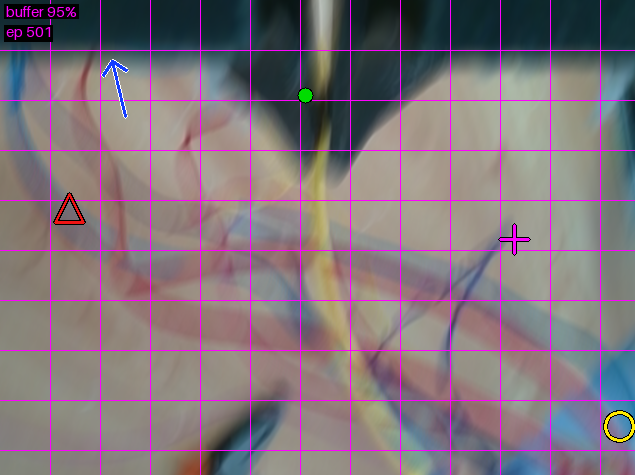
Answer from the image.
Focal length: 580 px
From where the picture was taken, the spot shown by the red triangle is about 0.276 meters away.
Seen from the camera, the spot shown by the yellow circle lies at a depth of 0.629 meters.
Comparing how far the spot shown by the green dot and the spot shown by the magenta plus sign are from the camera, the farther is the spot shown by the magenta plus sign.
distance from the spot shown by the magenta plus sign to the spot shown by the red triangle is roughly 0.331 meters
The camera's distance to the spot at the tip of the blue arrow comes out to 0.259 meters.
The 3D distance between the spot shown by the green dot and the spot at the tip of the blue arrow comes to 0.195 meters.
